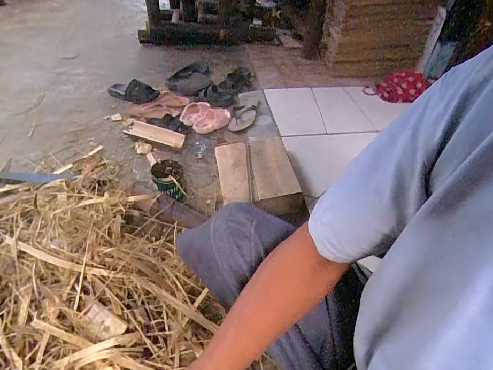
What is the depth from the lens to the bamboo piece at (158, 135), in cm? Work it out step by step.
Edge pixels: (123, 127), (183, 144)
Actual size across the view ≈ 24.1 cm
Size in pixels = √((183 - 123)² + (144 - 127)²) = 62 px
Focal length ≈ 300 px
Depth = focal length · actual size / size in pixels = 300 · 24.1 / 62 = 116.6 cm
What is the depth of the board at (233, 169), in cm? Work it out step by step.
Edge pixels: (230, 143), (239, 201)
Actual size across the view ≈ 18.6 cm
Size in pixels = √((239 - 230)² + (201 - 143)²) = 59 px
Depth = focal length · actual size / size in pixels = 300 · 18.6 / 59 = 94.6 cm
